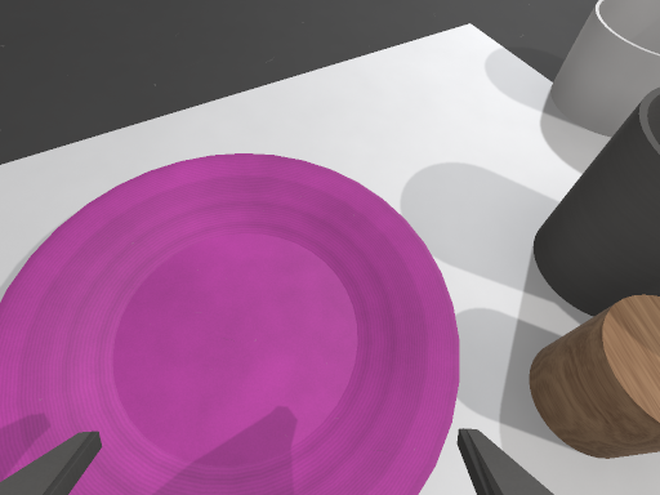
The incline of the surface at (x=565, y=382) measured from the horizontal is 90 degrees.
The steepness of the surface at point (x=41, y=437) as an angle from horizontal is 28 degrees.
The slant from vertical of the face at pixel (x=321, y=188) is 62 degrees.
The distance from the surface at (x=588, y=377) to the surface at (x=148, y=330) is 0.19m.
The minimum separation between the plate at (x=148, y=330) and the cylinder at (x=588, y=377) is 0.04m.
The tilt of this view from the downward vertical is 33 degrees.
